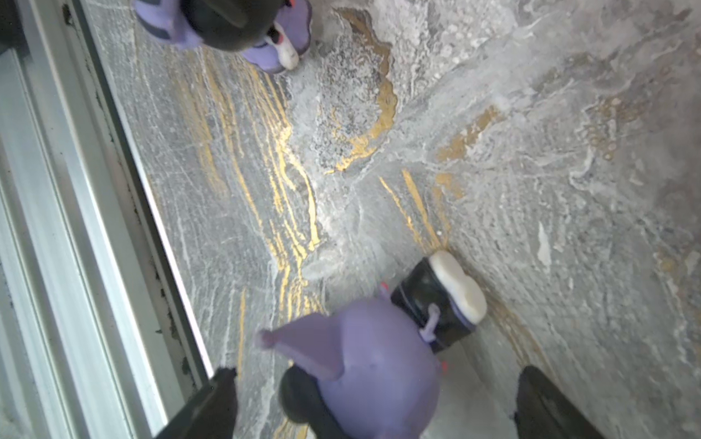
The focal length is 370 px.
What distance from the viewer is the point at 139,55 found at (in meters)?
0.151

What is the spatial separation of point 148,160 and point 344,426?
0.391 ft

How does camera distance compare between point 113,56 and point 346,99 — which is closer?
point 346,99

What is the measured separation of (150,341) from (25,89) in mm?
116

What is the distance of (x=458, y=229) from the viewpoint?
117mm

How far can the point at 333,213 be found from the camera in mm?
130

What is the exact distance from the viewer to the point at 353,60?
0.124 metres

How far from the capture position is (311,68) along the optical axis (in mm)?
129

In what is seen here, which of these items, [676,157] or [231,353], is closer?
[676,157]

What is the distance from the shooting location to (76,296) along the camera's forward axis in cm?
16.8

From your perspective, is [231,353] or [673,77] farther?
[231,353]

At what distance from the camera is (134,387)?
0.163 metres

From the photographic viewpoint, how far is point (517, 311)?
0.113 m

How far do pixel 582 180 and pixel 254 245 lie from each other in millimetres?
111

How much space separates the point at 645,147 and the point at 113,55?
195 mm

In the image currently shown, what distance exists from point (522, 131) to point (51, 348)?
204 millimetres

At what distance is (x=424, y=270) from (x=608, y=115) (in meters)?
0.069

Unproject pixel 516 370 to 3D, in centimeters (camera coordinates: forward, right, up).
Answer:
(11.4, 5.1, -4.2)

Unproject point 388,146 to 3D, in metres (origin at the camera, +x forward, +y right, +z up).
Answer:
(0.122, 0.013, 0.023)

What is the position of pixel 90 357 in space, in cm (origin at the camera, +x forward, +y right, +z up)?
(16.7, -10.5, -5.1)

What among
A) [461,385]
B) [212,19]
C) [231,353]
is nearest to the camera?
[212,19]

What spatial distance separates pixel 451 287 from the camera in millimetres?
105

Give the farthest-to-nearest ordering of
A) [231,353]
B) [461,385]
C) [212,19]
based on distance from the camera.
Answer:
[231,353] → [461,385] → [212,19]
